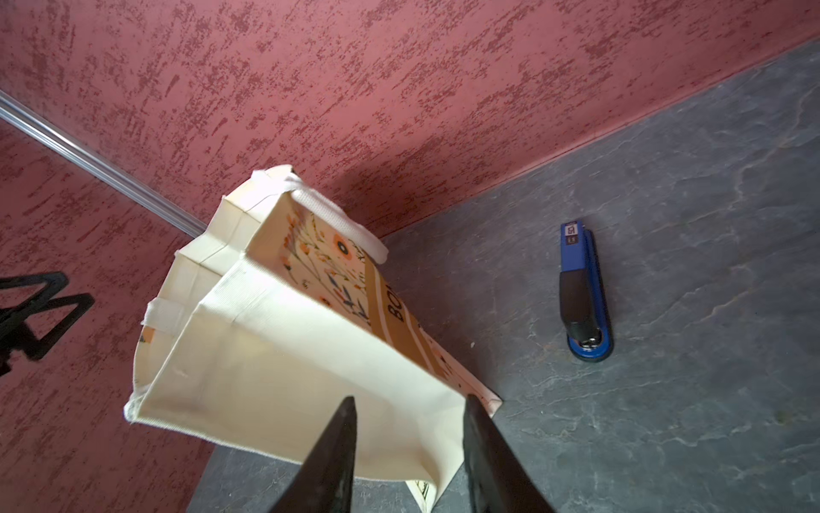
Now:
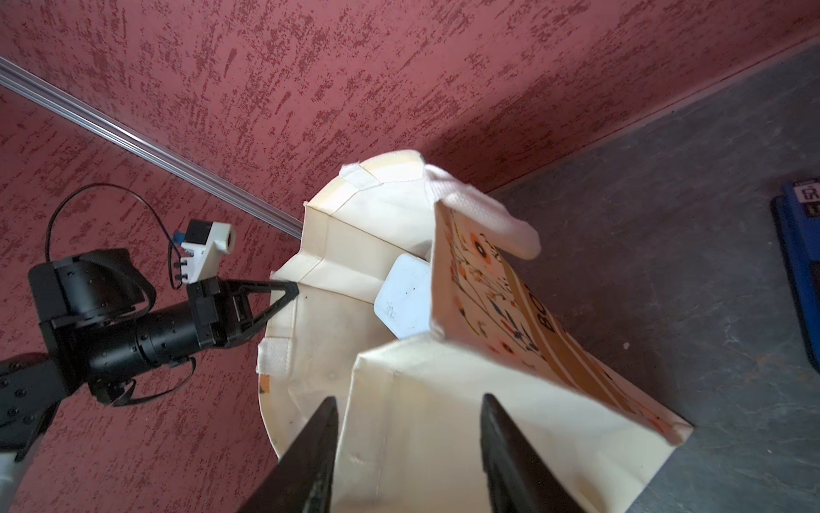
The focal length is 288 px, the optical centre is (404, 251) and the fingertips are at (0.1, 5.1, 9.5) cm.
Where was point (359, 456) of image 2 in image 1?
[185, 371]
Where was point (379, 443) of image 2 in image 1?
[208, 367]
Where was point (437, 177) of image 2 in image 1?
[290, 179]
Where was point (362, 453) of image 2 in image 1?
[189, 370]
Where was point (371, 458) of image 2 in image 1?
[197, 375]
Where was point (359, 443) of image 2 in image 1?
[187, 362]
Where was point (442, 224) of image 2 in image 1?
[287, 210]
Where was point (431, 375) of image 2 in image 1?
[267, 328]
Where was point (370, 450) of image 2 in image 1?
[198, 370]
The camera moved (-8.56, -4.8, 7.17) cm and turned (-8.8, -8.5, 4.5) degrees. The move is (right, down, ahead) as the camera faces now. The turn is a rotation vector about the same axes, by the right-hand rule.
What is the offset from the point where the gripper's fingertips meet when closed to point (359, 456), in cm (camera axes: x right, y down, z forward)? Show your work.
Match in image 1: (185, 371)
Lens distortion: small
With the camera's turn undone = (185, 371) rotated by (8.8, 8.5, -4.5) degrees = (261, 327)
Shift in y = 327 - 456 = -129 px
Pixels from centre = 327 - 251 = 76 px
Depth = (focal length · move down - pixels from centre · move ahead) / shift = (288 · (-4.8) - 76 · 7.17) / (-129) = (-1382.4 - 544.92) / (-129) = -1927.32 / (-129) = 14.9 cm
Right of the camera ≈ -2.3 cm
Down from the camera ≈ 9.9 cm
Offset = (right, down, depth) - fingertips = (-2.3, 9.9, 14.9) - (0.1, 5.1, 9.5) = (-2.4, 4.8, 5.4) cm
Would the fingertips close on that exact spot? no
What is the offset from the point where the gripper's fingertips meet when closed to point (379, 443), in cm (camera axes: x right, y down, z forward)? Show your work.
Match in image 1: (208, 367)
Lens distortion: small
With the camera's turn undone = (208, 367) rotated by (8.8, 8.5, -4.5) degrees = (279, 323)
Shift in y = 323 - 443 = -120 px
Pixels from centre = 323 - 251 = 72 px
Depth = (focal length · move down - pixels from centre · move ahead) / shift = (288 · (-4.8) - 72 · 7.17) / (-120) = (-1382.4 - 516.24) / (-120) = -1898.64 / (-120) = 15.8 cm
Right of the camera ≈ -1.4 cm
Down from the camera ≈ 9.8 cm
Offset = (right, down, depth) - fingertips = (-1.4, 9.8, 15.8) - (0.1, 5.1, 9.5) = (-1.5, 4.7, 6.3) cm
Would the fingertips close on that exact spot? no
